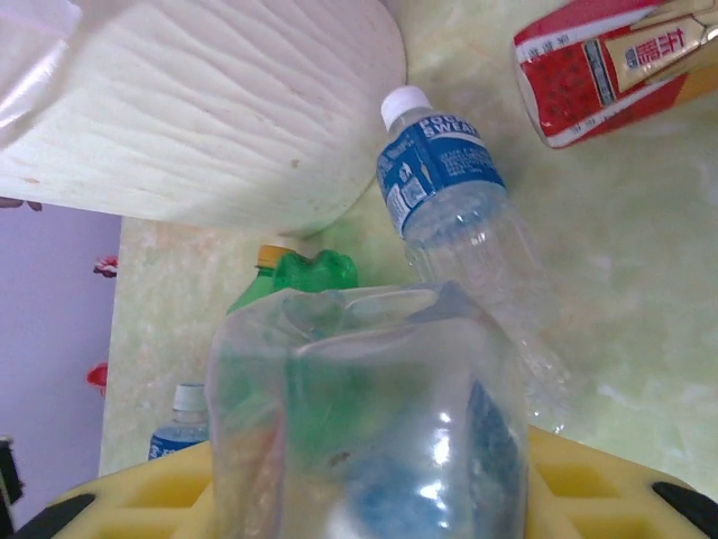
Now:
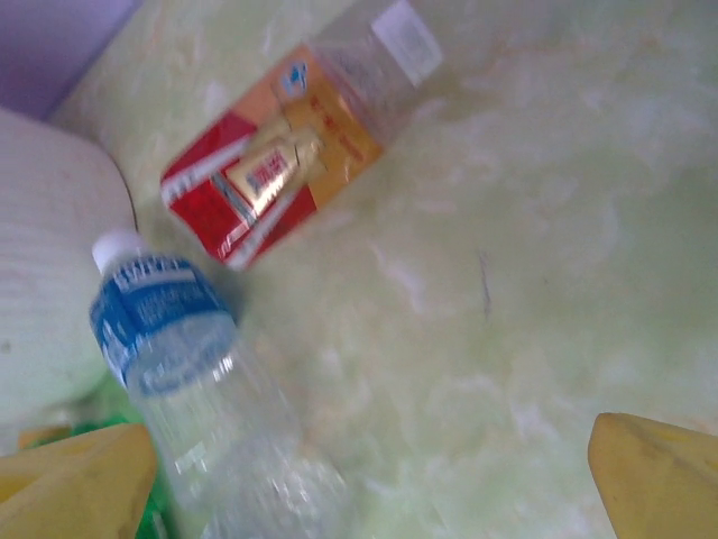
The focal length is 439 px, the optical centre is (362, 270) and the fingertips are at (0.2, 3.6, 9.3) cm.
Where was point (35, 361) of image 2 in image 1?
[304, 185]
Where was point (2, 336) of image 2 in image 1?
[296, 152]
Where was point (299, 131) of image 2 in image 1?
out of view
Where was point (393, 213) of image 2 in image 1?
out of view
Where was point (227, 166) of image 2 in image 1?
[610, 35]
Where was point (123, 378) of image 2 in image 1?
[407, 216]
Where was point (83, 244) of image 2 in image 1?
[370, 92]
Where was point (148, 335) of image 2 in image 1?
[450, 184]
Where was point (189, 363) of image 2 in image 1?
[481, 220]
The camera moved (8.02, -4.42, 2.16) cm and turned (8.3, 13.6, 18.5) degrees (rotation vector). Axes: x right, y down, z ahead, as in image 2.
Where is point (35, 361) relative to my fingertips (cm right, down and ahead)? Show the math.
Same point in image 1: (304, 185)
Lens distortion: small
Corrected for the turn = (304, 185) rotated by (-8.3, -13.6, -18.5) degrees = (180, 287)
Parallax in x = 180 - 35 = 145 px
Pixels from centre = 180 - 362 = -182 px
Depth = (focal length * move right - pixels from centre * move ahead) / parallax = (439 * 8.02 - (-182) * 2.16) / 145 = (3520.78 - (-393.12)) / 145 = 3913.9 / 145 = 27.0 cm
Right of the camera ≈ -20.4 cm
Down from the camera ≈ 5.7 cm
Offset = (right, down, depth) - fingertips = (-20.4, 5.7, 27.0) - (0.2, 3.6, 9.3) = (-20.6, 2.1, 17.7) cm
Between the fingers? no
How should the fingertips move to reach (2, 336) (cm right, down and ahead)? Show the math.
Same point in image 1: (296, 152)
Lens distortion: small
Corrected for the turn = (296, 152) rotated by (-8.3, -13.6, -18.5) degrees = (162, 256)
Parallax in x = 162 - 2 = 160 px
Pixels from centre = 162 - 362 = -200 px
Depth = (focal length * move right - pixels from centre * move ahead) / parallax = (439 * 8.02 - (-200) * 2.16) / 160 = (3520.78 - (-432)) / 160 = 3952.78 / 160 = 24.7 cm
Right of the camera ≈ -20.5 cm
Down from the camera ≈ 3.8 cm
Offset = (right, down, depth) - fingertips = (-20.5, 3.8, 24.7) - (0.2, 3.6, 9.3) = (-20.7, 0.2, 15.4) cm
Between the fingers? no
